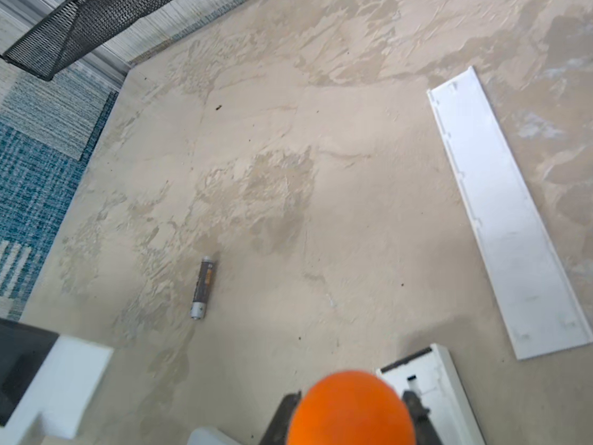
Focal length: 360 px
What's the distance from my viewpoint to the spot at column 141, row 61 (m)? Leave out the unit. 0.598
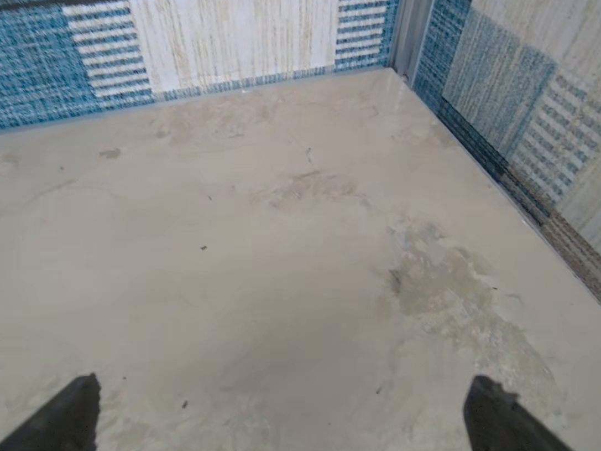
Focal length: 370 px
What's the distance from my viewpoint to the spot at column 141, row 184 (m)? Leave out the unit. 0.365
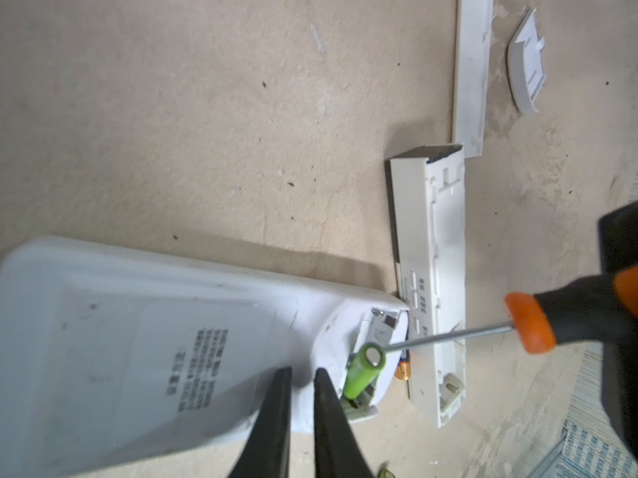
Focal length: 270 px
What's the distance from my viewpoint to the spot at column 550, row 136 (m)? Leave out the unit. 0.241
